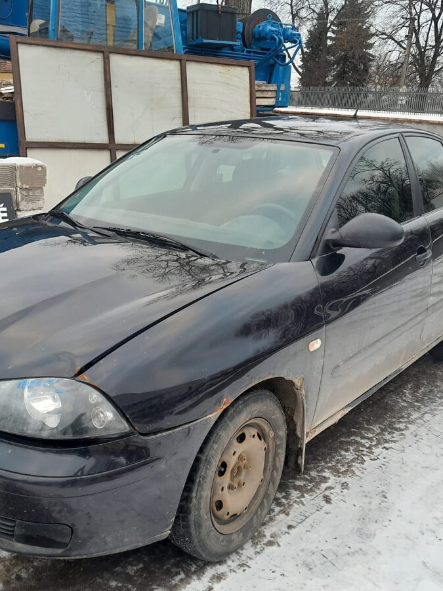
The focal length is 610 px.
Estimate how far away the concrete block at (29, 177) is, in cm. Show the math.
Edge pixels: (16, 175), (46, 175)
Physical size ≈ 29.7 cm
Size in the image = 46 − 16 = 30 px
Distance = focal length × physical size / size in the image = 610 × 29.7 / 30 = 603.9 cm
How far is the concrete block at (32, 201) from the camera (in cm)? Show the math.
Edge pixels: (17, 199), (44, 199)
Physical size ≈ 27.9 cm
Size in the image = 44 − 17 = 27 px
Distance = focal length × physical size / size in the image = 610 × 27.9 / 27 = 630.3 cm
